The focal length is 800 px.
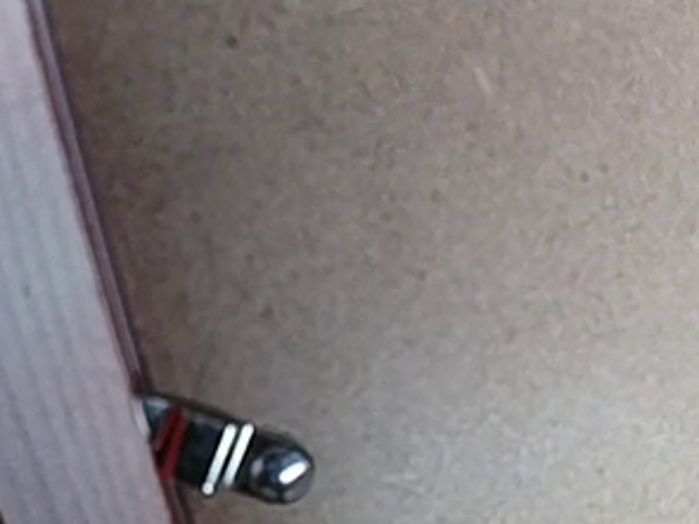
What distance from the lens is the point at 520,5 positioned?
0.087 meters

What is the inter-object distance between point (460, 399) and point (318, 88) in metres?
0.039

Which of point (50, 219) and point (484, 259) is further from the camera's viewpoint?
point (484, 259)

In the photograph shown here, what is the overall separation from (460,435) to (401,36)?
0.046 metres

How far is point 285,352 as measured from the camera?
0.086m

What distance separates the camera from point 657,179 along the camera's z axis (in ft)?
0.312

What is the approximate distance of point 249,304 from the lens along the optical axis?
84mm

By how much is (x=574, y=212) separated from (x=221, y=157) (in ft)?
0.137

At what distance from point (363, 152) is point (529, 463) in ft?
0.144

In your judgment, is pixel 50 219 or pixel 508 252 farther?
pixel 508 252

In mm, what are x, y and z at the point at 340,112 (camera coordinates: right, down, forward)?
(-1, -16, 83)

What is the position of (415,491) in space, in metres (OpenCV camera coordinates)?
(0.008, 0.027, 0.093)

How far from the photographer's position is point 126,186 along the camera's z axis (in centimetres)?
7.8

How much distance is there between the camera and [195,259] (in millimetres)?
81

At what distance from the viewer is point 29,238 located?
0.065 m

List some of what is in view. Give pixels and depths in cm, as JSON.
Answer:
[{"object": "backing board", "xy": [553, 214], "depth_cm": 9.2}, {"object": "metal clip", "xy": [245, 458], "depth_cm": 8.4}]

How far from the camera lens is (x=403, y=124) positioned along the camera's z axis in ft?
0.279
